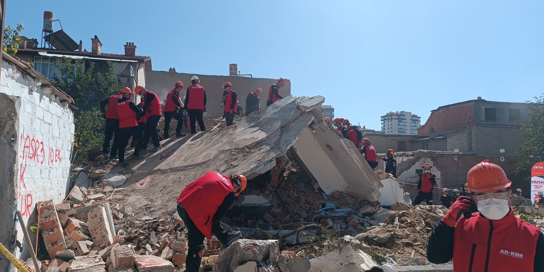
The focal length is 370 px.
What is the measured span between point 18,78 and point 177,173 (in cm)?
346

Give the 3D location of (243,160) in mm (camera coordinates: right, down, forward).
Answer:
(-530, 458, 7000)

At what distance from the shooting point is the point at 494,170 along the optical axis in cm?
231

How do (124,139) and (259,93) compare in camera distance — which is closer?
(124,139)

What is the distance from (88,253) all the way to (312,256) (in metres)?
2.94

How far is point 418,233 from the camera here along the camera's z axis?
6.65 metres

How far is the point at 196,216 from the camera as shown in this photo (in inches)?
161

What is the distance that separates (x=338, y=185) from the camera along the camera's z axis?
9.20m

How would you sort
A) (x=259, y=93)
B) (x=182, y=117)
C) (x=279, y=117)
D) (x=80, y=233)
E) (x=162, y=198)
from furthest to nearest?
(x=259, y=93) → (x=182, y=117) → (x=279, y=117) → (x=162, y=198) → (x=80, y=233)

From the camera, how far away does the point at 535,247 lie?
6.92 ft

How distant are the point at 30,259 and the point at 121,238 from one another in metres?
1.08

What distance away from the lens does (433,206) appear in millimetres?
8438

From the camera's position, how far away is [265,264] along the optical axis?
4395 mm

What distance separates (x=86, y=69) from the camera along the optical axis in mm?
18984

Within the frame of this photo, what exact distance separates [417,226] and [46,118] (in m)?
6.58

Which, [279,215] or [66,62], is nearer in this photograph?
[279,215]

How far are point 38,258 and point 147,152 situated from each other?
15.2 ft

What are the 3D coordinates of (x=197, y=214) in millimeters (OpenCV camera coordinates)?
(-815, 856, 4078)

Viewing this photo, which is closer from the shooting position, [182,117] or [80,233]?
[80,233]

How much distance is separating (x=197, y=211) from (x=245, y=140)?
3.90 m

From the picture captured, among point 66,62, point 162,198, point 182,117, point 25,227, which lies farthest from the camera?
point 66,62

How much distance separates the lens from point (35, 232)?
483cm

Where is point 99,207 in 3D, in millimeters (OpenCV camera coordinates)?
(-2599, 1077, 5617)
